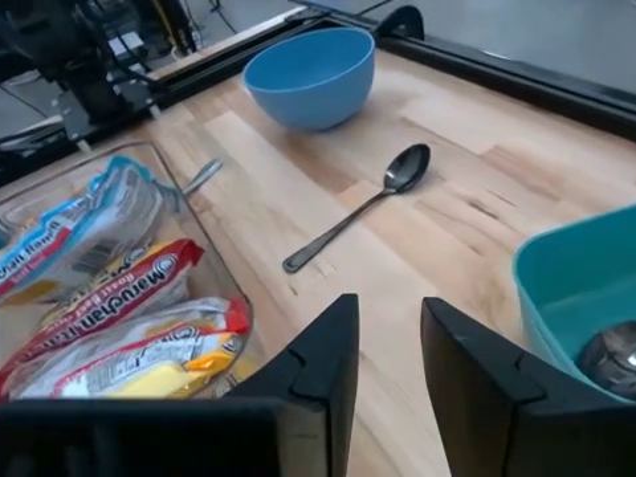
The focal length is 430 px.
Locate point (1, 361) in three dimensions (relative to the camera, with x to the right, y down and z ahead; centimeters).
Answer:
(-25.9, 10.1, 37.2)

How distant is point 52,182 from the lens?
0.580 meters

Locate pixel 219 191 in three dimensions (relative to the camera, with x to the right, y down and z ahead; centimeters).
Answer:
(-10.3, -5.0, 46.5)

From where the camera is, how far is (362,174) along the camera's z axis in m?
0.420

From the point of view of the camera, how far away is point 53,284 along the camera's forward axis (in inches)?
11.49

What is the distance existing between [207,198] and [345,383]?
1.335 ft

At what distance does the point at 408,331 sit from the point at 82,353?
19.4cm

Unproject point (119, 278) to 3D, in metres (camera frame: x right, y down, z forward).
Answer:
(-0.122, 0.025, 0.276)

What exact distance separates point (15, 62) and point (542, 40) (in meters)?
2.448

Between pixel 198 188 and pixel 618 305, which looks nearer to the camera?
pixel 618 305

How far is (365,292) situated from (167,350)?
163mm

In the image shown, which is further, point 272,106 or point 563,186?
point 272,106

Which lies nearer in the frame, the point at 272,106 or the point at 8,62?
the point at 272,106

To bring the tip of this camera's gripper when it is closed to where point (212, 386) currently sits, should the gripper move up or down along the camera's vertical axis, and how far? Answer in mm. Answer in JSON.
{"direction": "down", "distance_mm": 40}

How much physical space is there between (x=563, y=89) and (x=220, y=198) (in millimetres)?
358

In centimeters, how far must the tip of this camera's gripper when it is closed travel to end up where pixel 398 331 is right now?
18.8

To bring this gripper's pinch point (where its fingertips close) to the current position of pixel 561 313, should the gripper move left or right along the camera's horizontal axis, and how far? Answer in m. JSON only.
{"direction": "right", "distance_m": 0.135}

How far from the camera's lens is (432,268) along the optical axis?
12.49 inches

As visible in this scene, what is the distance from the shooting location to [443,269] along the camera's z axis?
12.34 inches

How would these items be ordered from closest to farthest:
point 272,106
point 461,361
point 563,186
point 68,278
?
point 461,361 → point 68,278 → point 563,186 → point 272,106

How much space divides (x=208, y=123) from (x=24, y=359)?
1.310ft

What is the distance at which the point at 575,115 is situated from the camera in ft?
1.277

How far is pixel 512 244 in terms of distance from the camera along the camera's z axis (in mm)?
312

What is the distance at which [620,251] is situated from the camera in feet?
0.812

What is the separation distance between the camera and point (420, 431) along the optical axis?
0.239m

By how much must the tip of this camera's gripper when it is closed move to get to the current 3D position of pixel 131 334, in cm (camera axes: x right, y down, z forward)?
(-12.1, 3.4, 13.8)

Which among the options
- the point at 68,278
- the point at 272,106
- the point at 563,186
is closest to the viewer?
the point at 68,278
